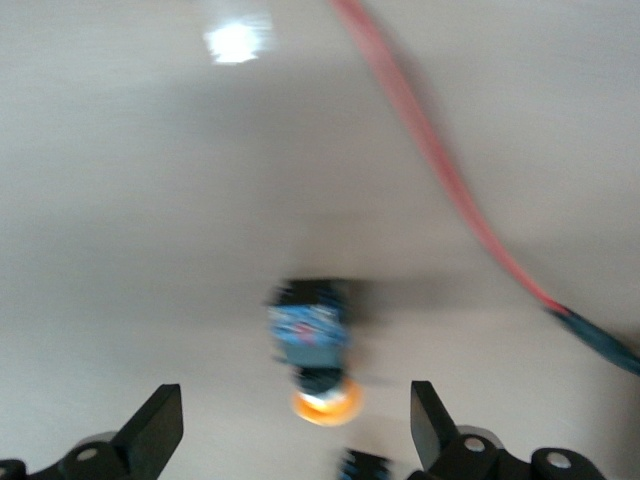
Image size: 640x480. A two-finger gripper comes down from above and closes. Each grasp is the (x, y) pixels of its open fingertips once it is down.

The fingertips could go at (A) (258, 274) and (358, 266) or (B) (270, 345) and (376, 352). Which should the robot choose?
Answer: B

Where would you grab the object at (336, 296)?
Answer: [[272, 339], [375, 338]]

